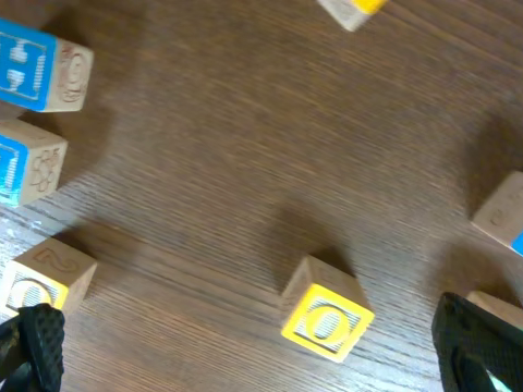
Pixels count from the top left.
(1) Suppose a toss meant for the partly cropped yellow block located at (351,17) hit the cube located at (34,65) instead. Did it go wide to the left or right of the target, as seen by the camera?
Solution: Left.
(2) In a Ken Burns effect going from the cube located at (34,65) to the partly cropped yellow block located at (351,17), does the view drift left or right?
Solution: Right.
